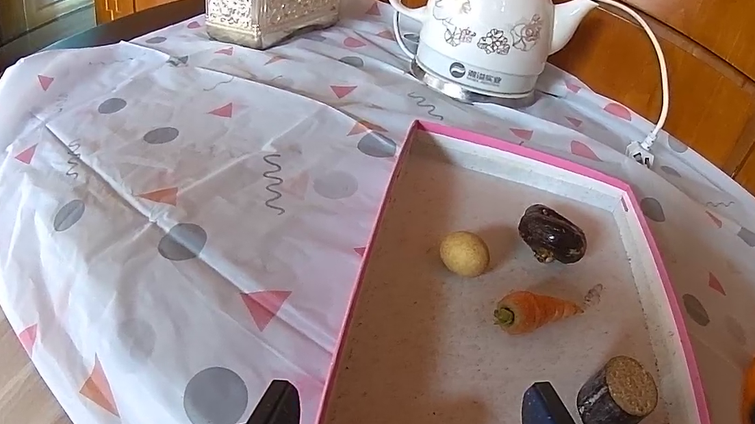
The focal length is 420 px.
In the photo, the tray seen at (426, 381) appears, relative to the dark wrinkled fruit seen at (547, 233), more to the left.
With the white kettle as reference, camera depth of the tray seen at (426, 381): closer.
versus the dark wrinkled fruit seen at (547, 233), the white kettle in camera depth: farther
